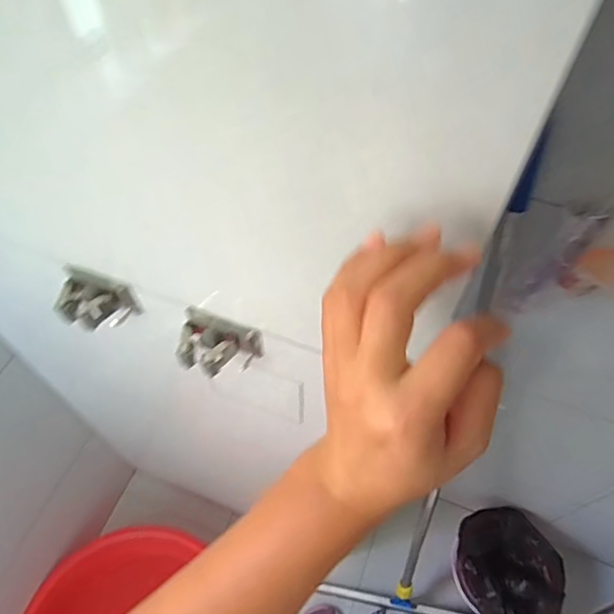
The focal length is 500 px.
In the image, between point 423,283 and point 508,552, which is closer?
point 423,283

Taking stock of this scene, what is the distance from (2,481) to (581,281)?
3.514ft

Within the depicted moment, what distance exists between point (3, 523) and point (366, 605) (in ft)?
2.999

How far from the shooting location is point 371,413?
0.776ft

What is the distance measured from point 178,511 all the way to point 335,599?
1.702ft

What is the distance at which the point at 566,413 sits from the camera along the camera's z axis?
3.676 ft

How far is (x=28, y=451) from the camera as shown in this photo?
3.384 feet

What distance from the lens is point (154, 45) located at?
1.061 m

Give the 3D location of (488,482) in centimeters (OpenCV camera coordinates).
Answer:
(49.0, 47.4, 135.6)

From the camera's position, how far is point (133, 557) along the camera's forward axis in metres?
1.406

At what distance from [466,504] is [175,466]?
841mm

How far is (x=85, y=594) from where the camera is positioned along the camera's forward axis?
4.281ft

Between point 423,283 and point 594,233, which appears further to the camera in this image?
point 594,233

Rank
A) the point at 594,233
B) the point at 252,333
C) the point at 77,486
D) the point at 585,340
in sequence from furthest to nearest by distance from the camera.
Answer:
the point at 77,486, the point at 585,340, the point at 594,233, the point at 252,333

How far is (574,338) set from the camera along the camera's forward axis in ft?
3.423

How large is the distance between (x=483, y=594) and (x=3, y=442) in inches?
43.51

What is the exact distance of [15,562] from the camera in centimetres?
106.1

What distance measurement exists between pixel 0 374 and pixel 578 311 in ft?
3.637

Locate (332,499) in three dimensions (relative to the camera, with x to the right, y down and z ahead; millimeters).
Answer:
(14, 107, 279)

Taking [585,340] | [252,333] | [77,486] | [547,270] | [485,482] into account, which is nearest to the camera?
[252,333]

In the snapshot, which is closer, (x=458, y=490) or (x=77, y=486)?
(x=77, y=486)

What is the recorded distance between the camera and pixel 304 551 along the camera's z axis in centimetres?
27.8

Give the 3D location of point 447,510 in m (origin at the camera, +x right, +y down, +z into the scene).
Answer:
(0.414, 0.600, 1.482)
